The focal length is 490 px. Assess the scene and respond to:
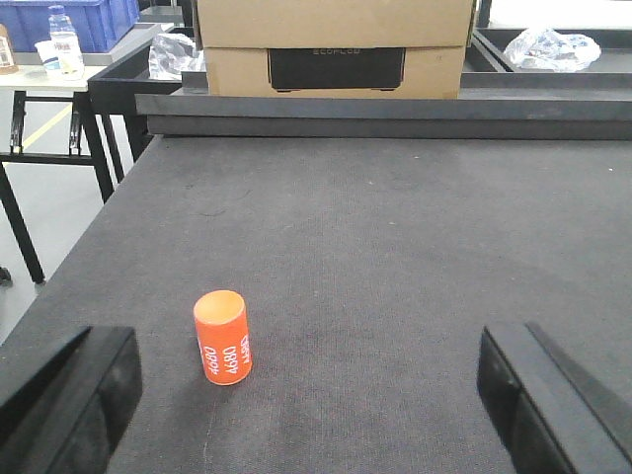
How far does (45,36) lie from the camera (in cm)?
145.6

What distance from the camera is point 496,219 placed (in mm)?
690

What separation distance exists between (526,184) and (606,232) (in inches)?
5.63

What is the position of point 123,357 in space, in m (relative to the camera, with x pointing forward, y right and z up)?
(0.100, -0.037, -0.029)

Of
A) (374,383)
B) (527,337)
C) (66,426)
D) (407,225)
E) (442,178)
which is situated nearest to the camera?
(66,426)

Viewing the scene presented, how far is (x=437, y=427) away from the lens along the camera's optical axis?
0.42 m

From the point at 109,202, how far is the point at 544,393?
75.3 cm

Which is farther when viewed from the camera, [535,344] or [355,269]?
[355,269]

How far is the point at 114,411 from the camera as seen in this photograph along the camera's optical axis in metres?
0.10

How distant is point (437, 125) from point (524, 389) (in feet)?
2.83

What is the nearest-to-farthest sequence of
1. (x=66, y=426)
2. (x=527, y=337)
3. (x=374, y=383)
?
(x=66, y=426) → (x=527, y=337) → (x=374, y=383)

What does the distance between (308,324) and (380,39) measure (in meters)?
0.55

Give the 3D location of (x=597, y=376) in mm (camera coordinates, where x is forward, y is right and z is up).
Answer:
(468, 276, -154)

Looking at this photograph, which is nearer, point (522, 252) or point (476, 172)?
point (522, 252)

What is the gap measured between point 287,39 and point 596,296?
0.61 m

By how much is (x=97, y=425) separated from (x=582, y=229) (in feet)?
2.34

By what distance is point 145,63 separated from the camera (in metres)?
1.53

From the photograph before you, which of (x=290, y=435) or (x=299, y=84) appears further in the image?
(x=299, y=84)

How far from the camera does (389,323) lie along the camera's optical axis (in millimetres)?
524

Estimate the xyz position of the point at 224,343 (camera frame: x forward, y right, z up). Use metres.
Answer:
(0.428, -0.071, -0.112)

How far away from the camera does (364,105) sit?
884mm

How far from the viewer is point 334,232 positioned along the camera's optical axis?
666mm

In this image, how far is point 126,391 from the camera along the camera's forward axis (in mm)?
101
